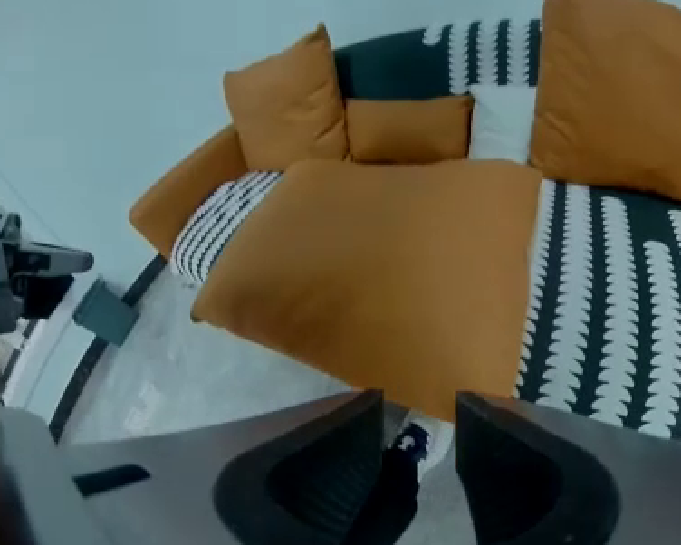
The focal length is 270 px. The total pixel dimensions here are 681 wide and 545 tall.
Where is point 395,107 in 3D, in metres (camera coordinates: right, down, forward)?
(0.120, -0.410, 0.602)

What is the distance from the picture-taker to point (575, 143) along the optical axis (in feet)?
1.063

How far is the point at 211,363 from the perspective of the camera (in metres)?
1.037

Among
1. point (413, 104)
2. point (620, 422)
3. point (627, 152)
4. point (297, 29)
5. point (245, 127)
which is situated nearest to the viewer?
point (620, 422)

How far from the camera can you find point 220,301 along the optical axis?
0.443 metres

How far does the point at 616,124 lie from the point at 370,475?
54.0 centimetres

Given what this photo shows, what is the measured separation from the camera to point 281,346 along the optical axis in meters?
0.358

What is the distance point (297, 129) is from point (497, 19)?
0.566m

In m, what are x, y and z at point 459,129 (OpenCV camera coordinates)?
(0.253, -0.325, 0.524)

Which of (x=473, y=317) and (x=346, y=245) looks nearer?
(x=473, y=317)

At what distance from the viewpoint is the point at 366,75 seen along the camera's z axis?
638 mm

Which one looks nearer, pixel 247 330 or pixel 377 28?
pixel 247 330

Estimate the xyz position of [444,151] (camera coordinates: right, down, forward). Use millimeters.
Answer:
(228, -280, 554)

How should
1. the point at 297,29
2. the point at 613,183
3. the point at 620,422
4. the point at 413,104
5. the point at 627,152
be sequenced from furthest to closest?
the point at 297,29 → the point at 413,104 → the point at 613,183 → the point at 627,152 → the point at 620,422

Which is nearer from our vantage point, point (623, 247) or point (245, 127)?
point (623, 247)

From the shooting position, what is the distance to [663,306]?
0.198 m

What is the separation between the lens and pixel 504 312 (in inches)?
9.52

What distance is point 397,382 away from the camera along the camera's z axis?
0.857 feet

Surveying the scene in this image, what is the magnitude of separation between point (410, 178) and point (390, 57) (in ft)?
1.453

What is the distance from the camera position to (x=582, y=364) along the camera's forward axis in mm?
234

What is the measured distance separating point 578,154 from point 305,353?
541mm

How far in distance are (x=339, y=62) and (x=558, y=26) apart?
1.925 ft

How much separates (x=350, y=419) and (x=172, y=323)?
148.1cm
